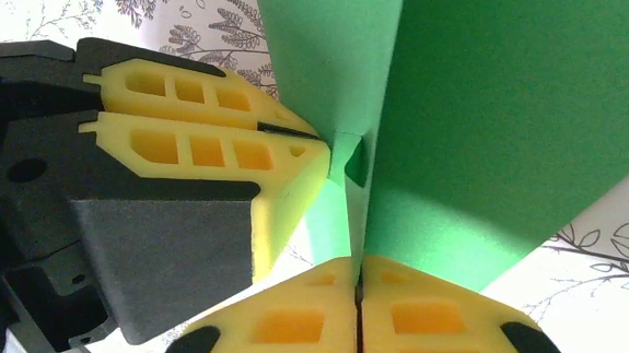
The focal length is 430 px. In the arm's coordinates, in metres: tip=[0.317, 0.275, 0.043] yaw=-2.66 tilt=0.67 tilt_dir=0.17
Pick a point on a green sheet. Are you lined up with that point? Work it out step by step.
Green sheet: at (509, 127)
Where the gripper would land if lowered straight down: (415, 228)
Gap right in the image: about 0.022 m
Gap up in the image: about 0.030 m
Image right, in the arm's axes = (cos(yaw), sin(yaw)) = (cos(-2.66), sin(-2.66)) = (-0.886, -0.463)
Image up, in the arm's axes = (-sin(yaw), cos(yaw)) = (0.463, -0.886)
Move = gap right * image right + gap up * image up = 0.022 * (-0.886, -0.463) + 0.030 * (0.463, -0.886) = (-0.006, -0.037) m
Target = tip + move = (0.317, 0.275) + (-0.006, -0.037) = (0.311, 0.238) m
Distance to move = sqrt((-0.006)^2 + (-0.037)^2) = 0.037 m
Lined up (within 0.02 m)? 0.037 >= 0.02, so no
